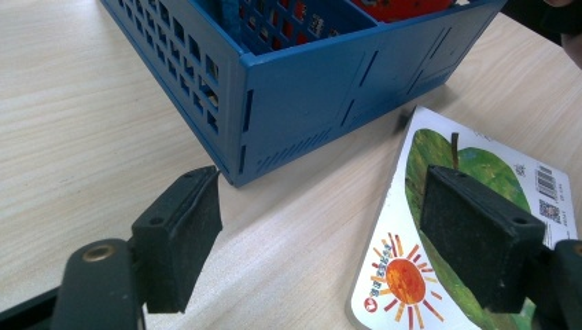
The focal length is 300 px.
1. From the camera, how far is point (0, 74)? In cm, please. Digits only.
19.8
2. From the camera, how far is point (35, 197)? In cm, please. Digits only.
15.6
3. From the camera, how far is point (184, 145)? In cm, please. Digits only.
19.5
4. From the camera, how far is point (205, 242)? In cm, please. Digits only.
8.6
5. From the camera, how far is point (492, 285)? In cm, please. Digits only.
7.1
6. From the camera, how far is point (367, 112)? In cm, please. Digits only.
22.4
